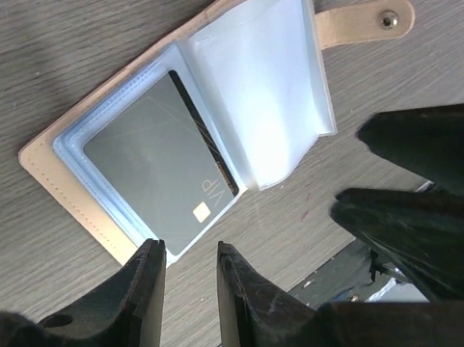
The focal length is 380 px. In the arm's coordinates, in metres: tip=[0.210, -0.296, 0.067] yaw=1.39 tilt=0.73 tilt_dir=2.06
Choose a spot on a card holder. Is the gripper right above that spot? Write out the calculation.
Card holder: at (214, 115)
Spot straight below the gripper: (136, 206)
Error right in the picture ≈ 0.044 m
Error up in the picture ≈ 0.039 m
Picture right, in the arm's axes = (cos(yaw), sin(yaw)) = (cos(1.39), sin(1.39)) = (0.180, 0.984)
Picture up, in the arm's axes = (-sin(yaw), cos(yaw)) = (-0.984, 0.180)
Move = error right × picture right + error up × picture up = 0.044 × (0.180, 0.984) + 0.039 × (-0.984, 0.180) = (-0.030, 0.050) m
Goal = tip + move = (0.210, -0.296) + (-0.030, 0.050) = (0.180, -0.246) m
Distance to move = √((-0.030)² + 0.050²) = 0.058 m
Lined up (within 0.02 m)? 0.058 ≥ 0.02, so no
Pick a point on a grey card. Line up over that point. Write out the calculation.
Grey card: at (156, 153)
Spot straight below the gripper: (136, 206)
Error right in the picture ≈ 0.012 m
Error up in the picture ≈ 0.026 m
Picture right, in the arm's axes = (cos(yaw), sin(yaw)) = (cos(1.39), sin(1.39)) = (0.180, 0.984)
Picture up, in the arm's axes = (-sin(yaw), cos(yaw)) = (-0.984, 0.180)
Move = error right × picture right + error up × picture up = 0.012 × (0.180, 0.984) + 0.026 × (-0.984, 0.180) = (-0.023, 0.016) m
Goal = tip + move = (0.210, -0.296) + (-0.023, 0.016) = (0.187, -0.280) m
Distance to move = √((-0.023)² + 0.016²) = 0.028 m
Lined up before moving (within 0.02 m)? 0.028 ≥ 0.02, so no
